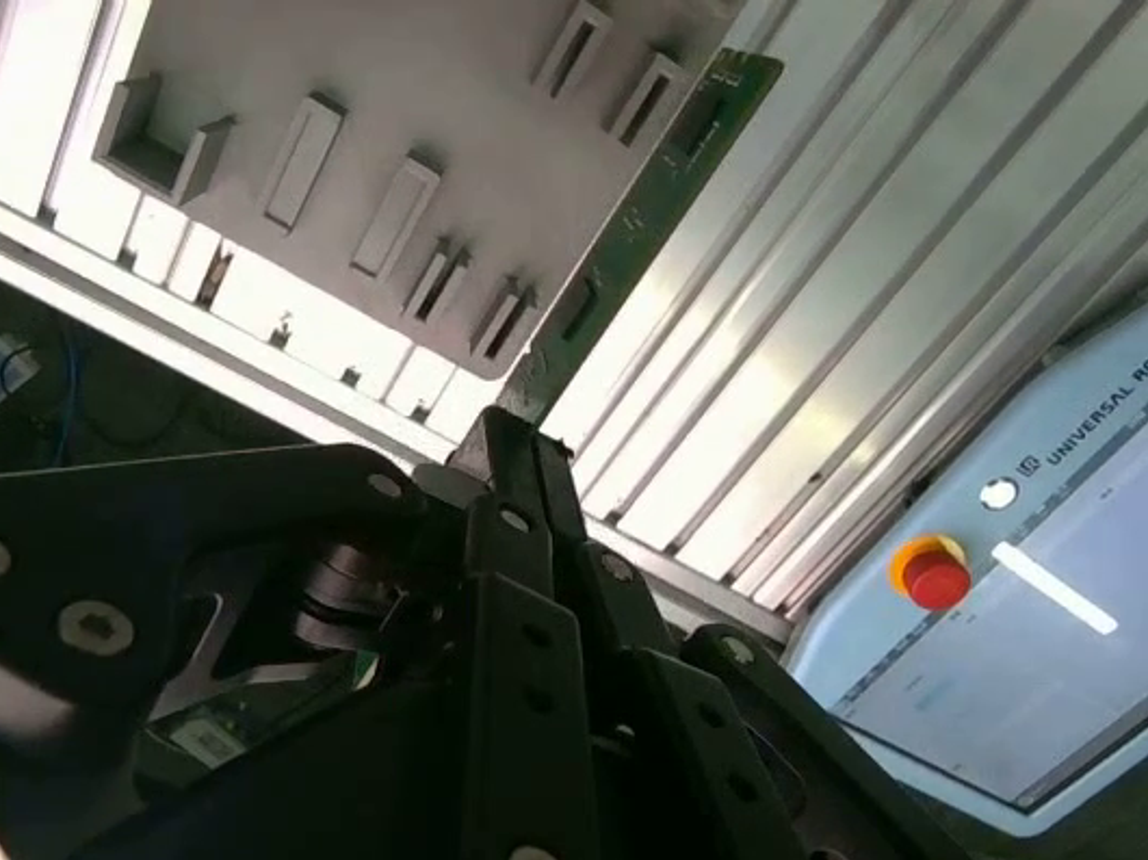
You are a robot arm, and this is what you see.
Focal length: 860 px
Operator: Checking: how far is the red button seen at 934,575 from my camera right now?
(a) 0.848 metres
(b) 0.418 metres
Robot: b
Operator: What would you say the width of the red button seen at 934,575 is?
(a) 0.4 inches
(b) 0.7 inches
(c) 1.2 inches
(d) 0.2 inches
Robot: c
